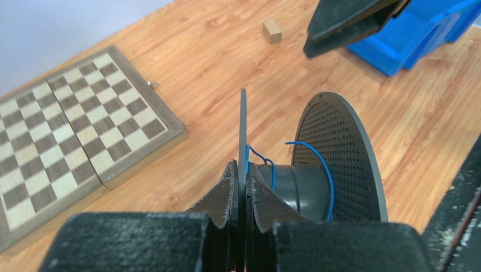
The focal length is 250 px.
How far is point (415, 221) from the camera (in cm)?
32.2
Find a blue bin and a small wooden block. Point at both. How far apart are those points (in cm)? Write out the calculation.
Blue bin: at (433, 22), depth ≈ 36.3 cm
Small wooden block: at (271, 29), depth ≈ 51.2 cm
Difference in the image plane ≈ 23.4 cm
Depth difference = 51.2 - 36.3 = 14.9 cm
Straight-line distance = sqrt(difference in the image plane^2 + depth difference^2) = sqrt(23.4^2 + 14.9^2) = 27.7 cm
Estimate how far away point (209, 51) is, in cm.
52.2
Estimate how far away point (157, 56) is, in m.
0.522
